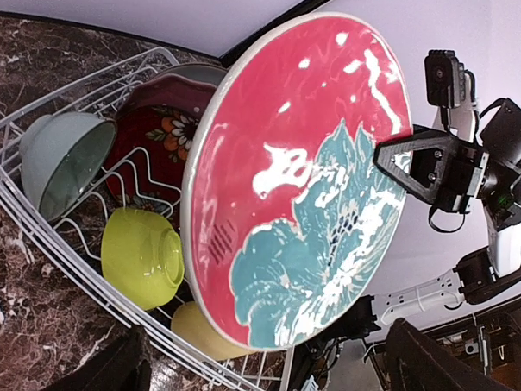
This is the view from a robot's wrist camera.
sideways offset the plate at (290, 210) vs gripper
(Unit: cm) Tell me briefly. Answer: Roughly 1.3 centimetres right for the plate at (290, 210).
How far forward is the plate at (290, 210), measured from the fingertips along where the gripper points? (Unit: cm) Tell me briefly. Answer: Looks like 8.4 centimetres.
Homework: in the wrist camera image, how far above or below the gripper axis is the plate at (290, 210)? (Unit: cm) Tell me briefly. Answer: I'd say 0.6 centimetres up.
